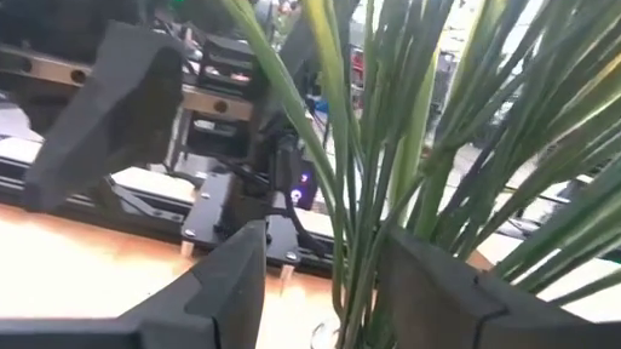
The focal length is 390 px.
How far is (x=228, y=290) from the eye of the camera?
6.8 cm

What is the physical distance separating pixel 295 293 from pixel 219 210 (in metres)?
0.134

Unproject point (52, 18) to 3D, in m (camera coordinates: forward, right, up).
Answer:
(0.150, -0.103, 0.062)

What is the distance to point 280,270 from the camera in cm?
42.3

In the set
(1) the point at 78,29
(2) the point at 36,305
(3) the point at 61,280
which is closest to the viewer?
(1) the point at 78,29

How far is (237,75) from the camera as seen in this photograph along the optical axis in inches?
7.14

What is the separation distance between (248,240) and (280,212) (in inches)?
13.19

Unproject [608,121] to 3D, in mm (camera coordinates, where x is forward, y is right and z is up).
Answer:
(102, 73, 13)

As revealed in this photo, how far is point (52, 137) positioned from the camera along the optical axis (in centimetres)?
10.9

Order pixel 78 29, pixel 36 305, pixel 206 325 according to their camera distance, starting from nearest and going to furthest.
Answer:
pixel 206 325 < pixel 78 29 < pixel 36 305

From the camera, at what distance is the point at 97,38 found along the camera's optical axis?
15.8cm

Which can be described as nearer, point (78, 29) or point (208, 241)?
point (78, 29)

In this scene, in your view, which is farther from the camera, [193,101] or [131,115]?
[193,101]

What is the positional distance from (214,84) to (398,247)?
0.409 ft

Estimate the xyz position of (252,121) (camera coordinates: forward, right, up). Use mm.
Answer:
(189, -28, 25)

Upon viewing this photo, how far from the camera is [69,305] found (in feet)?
0.923

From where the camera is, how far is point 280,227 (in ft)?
1.516

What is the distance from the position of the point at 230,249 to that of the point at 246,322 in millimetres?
17

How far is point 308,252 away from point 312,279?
3.1 centimetres

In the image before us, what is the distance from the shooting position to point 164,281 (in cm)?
34.8

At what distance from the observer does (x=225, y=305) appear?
0.066m

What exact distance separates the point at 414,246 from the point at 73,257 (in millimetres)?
347

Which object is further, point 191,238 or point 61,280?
point 191,238
